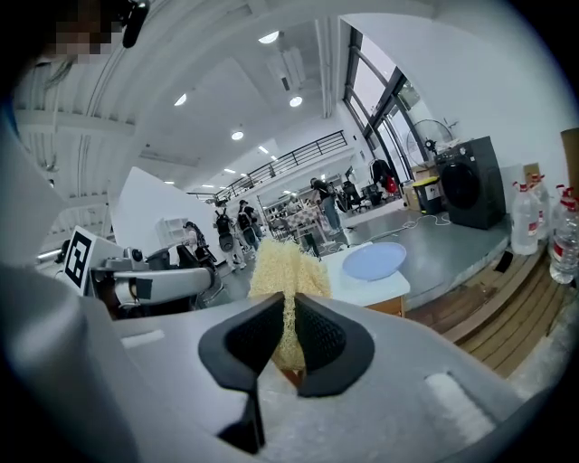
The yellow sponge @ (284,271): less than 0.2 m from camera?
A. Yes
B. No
A
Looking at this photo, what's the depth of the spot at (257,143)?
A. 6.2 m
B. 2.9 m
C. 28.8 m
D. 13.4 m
A
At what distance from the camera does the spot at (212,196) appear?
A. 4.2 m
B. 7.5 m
B
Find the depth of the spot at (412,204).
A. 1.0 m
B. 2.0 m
B
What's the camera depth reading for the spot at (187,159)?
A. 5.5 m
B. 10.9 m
A
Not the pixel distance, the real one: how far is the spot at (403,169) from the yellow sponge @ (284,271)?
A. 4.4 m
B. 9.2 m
A
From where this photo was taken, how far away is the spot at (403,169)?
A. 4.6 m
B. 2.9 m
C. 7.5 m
B
